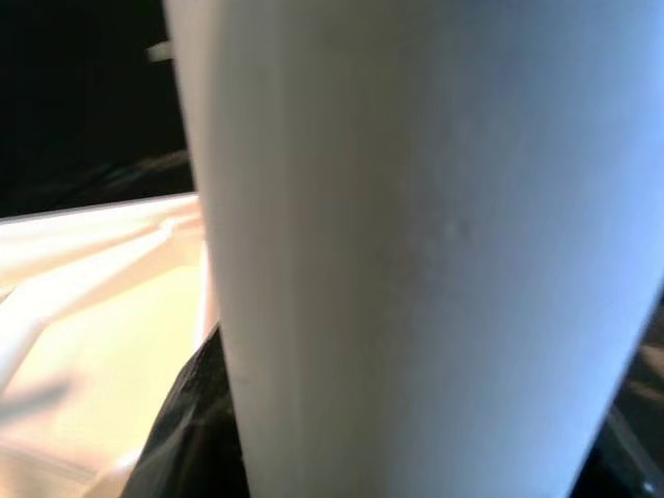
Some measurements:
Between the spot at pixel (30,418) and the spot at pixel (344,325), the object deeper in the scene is the spot at pixel (30,418).
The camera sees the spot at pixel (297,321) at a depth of 0.051 metres.
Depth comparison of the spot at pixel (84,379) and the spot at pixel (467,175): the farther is the spot at pixel (84,379).
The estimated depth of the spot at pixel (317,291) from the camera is 0.049 metres.
